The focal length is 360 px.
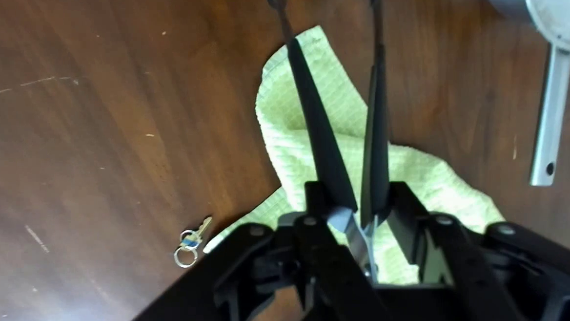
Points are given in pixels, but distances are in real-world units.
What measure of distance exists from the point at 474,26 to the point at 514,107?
0.430ft

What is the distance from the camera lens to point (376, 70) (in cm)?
16.3

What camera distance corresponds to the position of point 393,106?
0.41 metres

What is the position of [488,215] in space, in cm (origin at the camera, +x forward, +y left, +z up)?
(48.5, -27.9, -7.6)

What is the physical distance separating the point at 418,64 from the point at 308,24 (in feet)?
0.45

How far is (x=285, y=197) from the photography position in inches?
16.25

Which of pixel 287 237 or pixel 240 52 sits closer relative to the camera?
pixel 287 237

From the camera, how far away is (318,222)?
0.412 feet

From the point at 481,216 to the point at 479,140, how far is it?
0.10 meters

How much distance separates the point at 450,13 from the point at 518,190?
0.968ft

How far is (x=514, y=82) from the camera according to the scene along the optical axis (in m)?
0.44

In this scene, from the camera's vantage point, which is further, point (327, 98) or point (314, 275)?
point (327, 98)

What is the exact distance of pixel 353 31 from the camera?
363 millimetres

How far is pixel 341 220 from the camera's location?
0.517ft

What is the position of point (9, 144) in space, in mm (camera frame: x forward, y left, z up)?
(322, 244, 14)

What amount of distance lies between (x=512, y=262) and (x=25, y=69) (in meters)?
0.36

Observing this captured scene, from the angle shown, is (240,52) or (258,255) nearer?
(258,255)

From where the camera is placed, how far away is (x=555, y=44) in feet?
1.06

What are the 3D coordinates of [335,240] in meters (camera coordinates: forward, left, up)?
(0.107, -0.015, -0.024)

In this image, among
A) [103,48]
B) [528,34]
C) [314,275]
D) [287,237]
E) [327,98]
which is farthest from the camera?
[528,34]

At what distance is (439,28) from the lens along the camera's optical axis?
0.39m

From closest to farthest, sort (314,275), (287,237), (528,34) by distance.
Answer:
(314,275), (287,237), (528,34)

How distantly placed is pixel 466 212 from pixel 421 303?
0.42m
